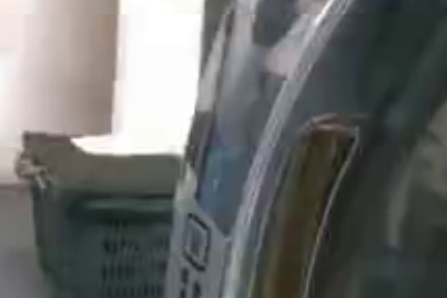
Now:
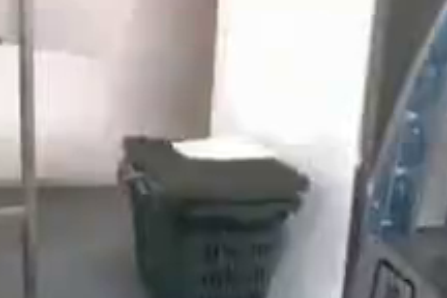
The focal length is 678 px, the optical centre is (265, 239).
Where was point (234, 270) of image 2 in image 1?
[134, 262]
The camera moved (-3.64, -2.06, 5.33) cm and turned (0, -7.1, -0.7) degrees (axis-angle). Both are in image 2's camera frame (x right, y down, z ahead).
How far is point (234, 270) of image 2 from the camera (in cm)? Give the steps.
Match in image 1: (134, 262)
Lens distortion: small
Without the rotation = (134, 262) rotated by (0, 7.1, 0.7) degrees = (219, 261)
Shift in x = 219 - 234 = -15 px
Pixels from centre = 219 - 265 = -46 px
Depth = (focal length * move right - pixels from centre * move ahead) / shift = (678 * (-3.64) - (-46) * 5.33) / (-15) = (-2467.92 - (-245.18)) / (-15) = -2222.74 / (-15) = 148.2 cm
